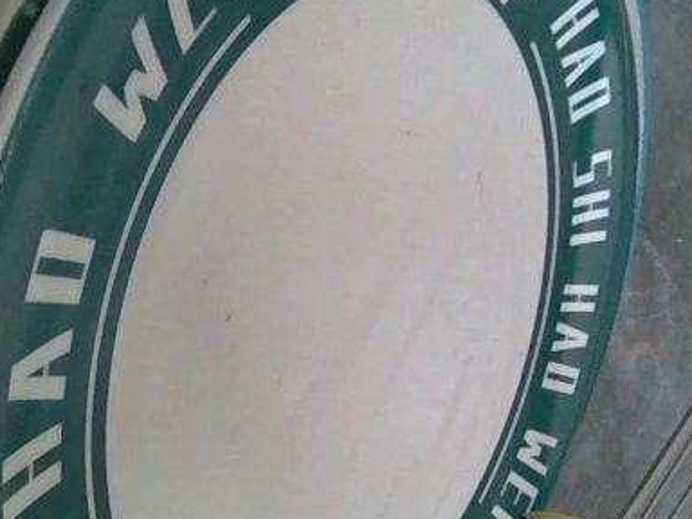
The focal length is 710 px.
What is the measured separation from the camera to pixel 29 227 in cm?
6.0

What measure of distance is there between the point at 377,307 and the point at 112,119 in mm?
84

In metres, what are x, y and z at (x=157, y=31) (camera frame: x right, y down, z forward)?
(-0.020, -0.024, 0.075)

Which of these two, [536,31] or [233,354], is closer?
[233,354]

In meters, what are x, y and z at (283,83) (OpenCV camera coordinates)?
(-0.010, -0.028, 0.114)

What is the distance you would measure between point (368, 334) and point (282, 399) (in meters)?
0.024

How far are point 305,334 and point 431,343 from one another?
0.129ft

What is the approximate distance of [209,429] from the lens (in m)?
0.117

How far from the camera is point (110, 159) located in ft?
0.235

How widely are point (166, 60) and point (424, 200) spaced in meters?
0.079

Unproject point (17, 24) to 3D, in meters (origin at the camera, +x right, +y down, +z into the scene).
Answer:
(-0.028, -0.020, 0.058)

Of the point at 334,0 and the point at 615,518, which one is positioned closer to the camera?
the point at 334,0

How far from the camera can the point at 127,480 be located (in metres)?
0.100

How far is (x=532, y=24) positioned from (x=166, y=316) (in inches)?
3.88

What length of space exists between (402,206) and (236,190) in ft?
0.140

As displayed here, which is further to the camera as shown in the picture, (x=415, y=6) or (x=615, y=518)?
(x=615, y=518)

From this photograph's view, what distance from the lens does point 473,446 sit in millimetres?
178

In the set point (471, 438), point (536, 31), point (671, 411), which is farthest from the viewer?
point (671, 411)

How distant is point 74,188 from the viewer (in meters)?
0.066

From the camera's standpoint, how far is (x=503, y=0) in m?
0.144

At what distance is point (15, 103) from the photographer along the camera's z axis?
0.184ft

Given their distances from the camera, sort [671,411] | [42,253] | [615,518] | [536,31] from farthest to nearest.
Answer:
[671,411] > [615,518] > [536,31] > [42,253]

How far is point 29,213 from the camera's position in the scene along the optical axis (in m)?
0.060
